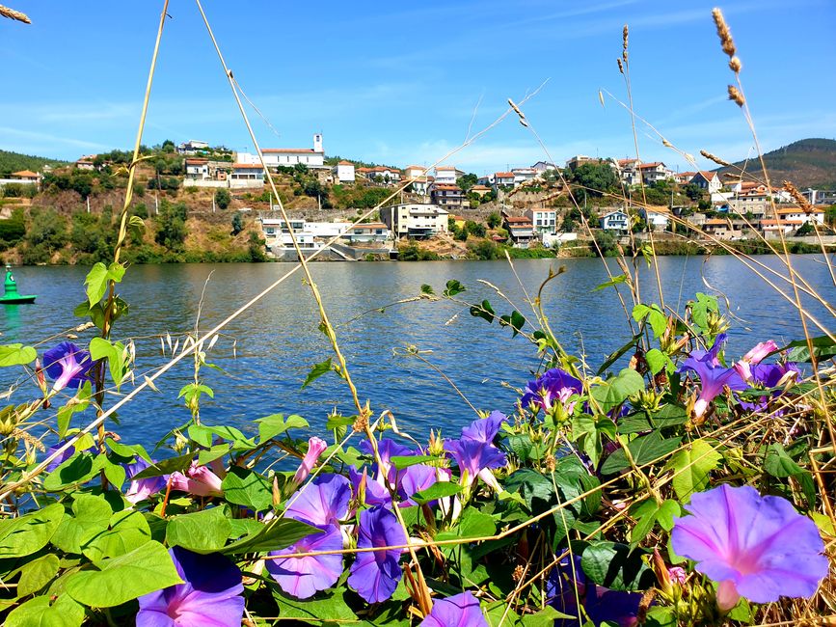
The purple flower at pixel 750,546 less wide than 14cm? Format: JSON
Answer: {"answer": true}
Work out how far the purple flower at pixel 750,546 is from the camera's viewpoint. [centimetres] Round it. Format: JSON
Answer: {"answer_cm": 44}
Which is the more faraway one, the pink flower at pixel 198,481 or the green leaf at pixel 124,577? Format: JSON
Answer: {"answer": "pink flower"}
